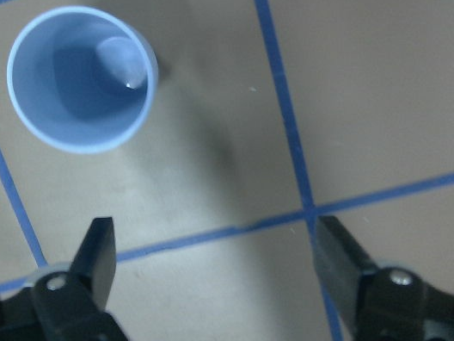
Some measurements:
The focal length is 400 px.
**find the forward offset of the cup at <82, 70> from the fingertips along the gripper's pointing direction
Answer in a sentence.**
Along the gripper's pointing direction, the cup at <82, 70> lies ahead of the fingertips by 155 mm.

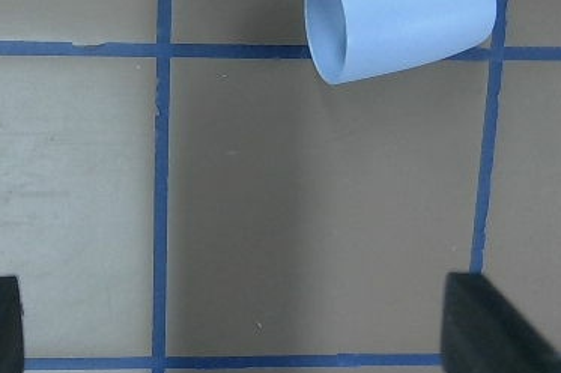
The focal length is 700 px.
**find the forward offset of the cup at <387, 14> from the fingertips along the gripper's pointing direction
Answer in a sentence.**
Along the gripper's pointing direction, the cup at <387, 14> lies ahead of the fingertips by 283 mm.

